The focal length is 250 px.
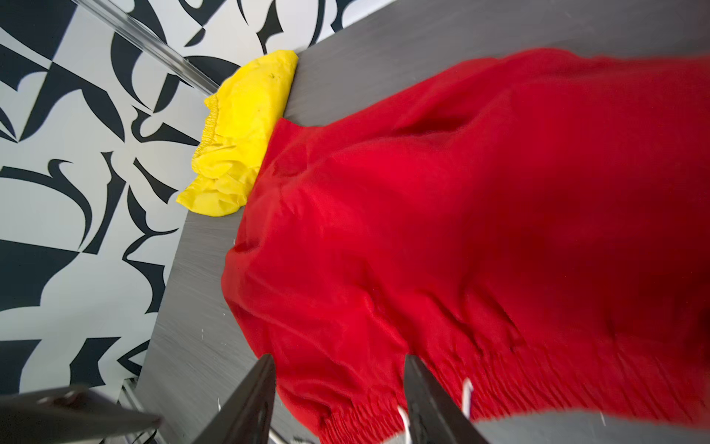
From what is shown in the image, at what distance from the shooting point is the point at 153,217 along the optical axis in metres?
0.614

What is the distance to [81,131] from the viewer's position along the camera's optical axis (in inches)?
20.08

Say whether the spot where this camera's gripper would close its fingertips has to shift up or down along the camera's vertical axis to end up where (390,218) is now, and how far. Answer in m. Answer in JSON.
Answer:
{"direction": "up", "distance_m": 0.055}

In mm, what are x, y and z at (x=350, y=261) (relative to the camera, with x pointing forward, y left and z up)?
(228, -8, -33)

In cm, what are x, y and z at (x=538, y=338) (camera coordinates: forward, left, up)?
(17.0, -13.5, -7.3)

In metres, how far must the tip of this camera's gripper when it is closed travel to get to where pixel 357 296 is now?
0.133

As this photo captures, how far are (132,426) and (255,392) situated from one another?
16.7 cm

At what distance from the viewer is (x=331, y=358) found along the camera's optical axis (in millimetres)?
242

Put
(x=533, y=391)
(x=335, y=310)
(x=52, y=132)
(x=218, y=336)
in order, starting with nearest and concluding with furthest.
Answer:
(x=533, y=391), (x=335, y=310), (x=218, y=336), (x=52, y=132)

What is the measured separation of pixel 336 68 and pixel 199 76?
1.525 ft

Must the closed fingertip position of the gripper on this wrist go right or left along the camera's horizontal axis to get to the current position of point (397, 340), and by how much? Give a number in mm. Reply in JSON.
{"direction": "right", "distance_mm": 49}

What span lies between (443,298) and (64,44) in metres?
0.785

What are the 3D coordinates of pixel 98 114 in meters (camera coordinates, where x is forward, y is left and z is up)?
(0.527, 0.514, 0.217)

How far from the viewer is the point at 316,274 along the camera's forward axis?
23.8 cm

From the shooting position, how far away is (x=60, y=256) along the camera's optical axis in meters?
0.494

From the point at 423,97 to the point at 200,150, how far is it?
0.497 metres

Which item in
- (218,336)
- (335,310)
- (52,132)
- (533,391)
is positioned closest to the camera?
(533,391)

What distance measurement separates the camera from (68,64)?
0.491 metres

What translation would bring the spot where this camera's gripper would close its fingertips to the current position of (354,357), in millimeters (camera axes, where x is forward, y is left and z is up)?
(136, -14, -66)

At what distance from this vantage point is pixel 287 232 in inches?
9.42

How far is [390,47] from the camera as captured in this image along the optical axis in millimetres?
355

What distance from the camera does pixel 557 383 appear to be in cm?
16.2

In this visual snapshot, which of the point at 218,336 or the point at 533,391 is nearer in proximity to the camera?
the point at 533,391

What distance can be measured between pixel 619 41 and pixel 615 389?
0.243 meters

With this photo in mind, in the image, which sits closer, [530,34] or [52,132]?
[530,34]

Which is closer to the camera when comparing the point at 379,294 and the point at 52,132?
the point at 379,294

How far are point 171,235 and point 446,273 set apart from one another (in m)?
0.688
